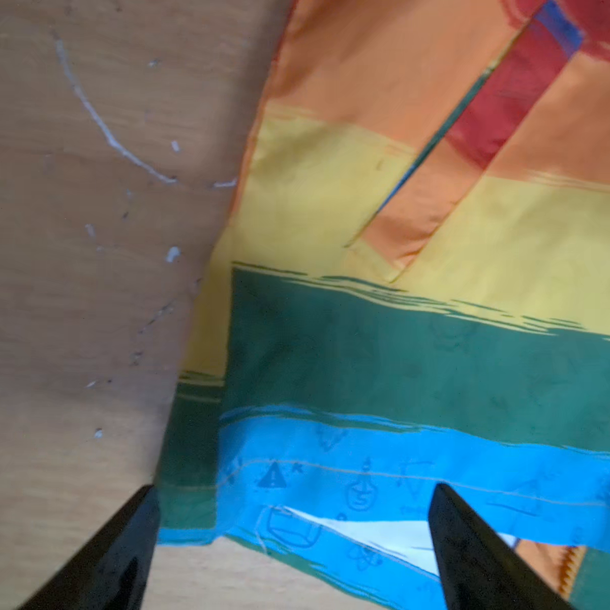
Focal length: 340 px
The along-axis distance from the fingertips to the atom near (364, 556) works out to 29 millimeters.
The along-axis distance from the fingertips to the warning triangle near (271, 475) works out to 38 millimeters.
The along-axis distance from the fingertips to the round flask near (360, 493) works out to 37 millimeters.
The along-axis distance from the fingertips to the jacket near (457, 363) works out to 56 millimeters.
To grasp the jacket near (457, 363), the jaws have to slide right.
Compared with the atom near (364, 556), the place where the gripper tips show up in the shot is higher.
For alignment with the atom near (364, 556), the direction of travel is right.
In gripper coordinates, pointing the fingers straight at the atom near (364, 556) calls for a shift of 40 millimeters to the right and 81 millimeters down.
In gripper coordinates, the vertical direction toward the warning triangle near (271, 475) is down.
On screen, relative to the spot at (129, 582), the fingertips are higher.
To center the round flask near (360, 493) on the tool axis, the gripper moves 36 millimeters to the right and 51 millimeters down.
